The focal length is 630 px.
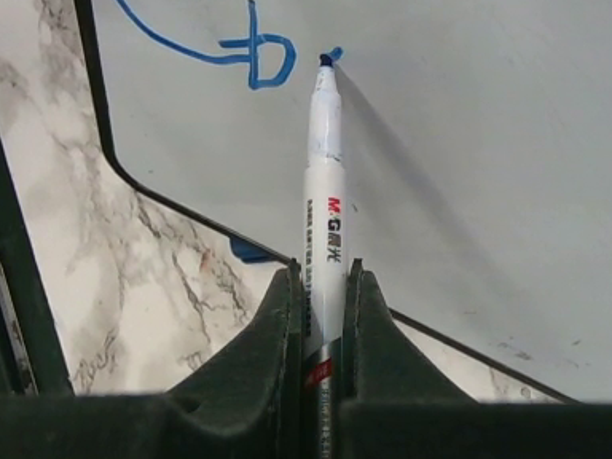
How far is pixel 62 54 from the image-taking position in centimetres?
34.0

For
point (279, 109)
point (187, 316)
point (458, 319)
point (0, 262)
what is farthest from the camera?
point (0, 262)

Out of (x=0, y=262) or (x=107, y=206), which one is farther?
(x=0, y=262)

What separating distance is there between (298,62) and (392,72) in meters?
0.03

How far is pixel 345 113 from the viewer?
17.7 centimetres

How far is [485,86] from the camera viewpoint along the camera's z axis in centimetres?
14.7

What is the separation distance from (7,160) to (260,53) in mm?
229

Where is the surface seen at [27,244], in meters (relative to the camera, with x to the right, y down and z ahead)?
(-0.148, 0.008, 0.348)

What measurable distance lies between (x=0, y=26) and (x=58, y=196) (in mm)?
102

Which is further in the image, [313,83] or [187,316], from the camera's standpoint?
[187,316]

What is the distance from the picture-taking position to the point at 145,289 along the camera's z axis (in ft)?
1.06

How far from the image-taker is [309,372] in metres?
0.09

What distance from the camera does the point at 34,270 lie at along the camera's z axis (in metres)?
0.35

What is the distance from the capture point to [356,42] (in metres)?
0.15

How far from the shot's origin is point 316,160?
14.3 centimetres

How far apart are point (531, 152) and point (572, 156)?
0.01 metres

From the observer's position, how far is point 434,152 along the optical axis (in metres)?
0.17

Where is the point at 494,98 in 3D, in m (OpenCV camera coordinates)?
(0.046, -0.032, 0.148)

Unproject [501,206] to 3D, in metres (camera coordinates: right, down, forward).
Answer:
(0.057, -0.007, 0.177)

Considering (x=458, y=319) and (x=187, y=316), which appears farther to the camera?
(x=187, y=316)

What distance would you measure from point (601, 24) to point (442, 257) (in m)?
0.10

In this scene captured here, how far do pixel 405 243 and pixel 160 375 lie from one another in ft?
0.54

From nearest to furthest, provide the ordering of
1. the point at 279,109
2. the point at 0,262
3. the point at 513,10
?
the point at 513,10 < the point at 279,109 < the point at 0,262
